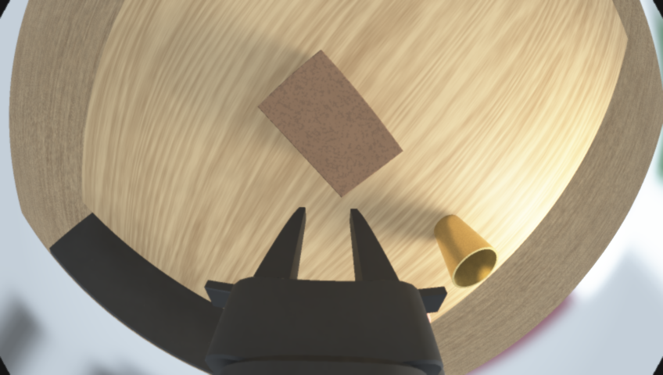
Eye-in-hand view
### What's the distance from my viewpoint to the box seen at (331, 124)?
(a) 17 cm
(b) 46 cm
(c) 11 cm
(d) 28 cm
(a) 17 cm

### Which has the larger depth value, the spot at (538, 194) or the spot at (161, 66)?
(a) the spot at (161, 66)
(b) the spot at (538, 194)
(b) the spot at (538, 194)

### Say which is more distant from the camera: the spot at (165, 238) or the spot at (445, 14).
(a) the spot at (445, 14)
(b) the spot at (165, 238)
(b) the spot at (165, 238)

